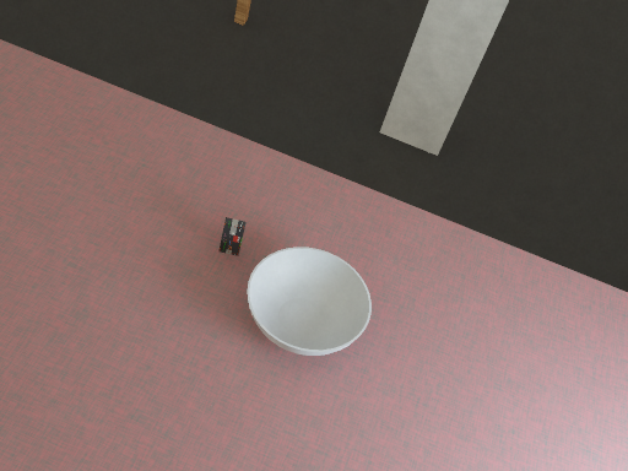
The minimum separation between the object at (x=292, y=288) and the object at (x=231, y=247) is 51 millimetres.
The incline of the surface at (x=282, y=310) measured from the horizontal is 2°.
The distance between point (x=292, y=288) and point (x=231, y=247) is 106 millimetres.
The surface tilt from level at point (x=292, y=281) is 40°.
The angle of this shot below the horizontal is 49°.
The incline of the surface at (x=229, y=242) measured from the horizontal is 90°.
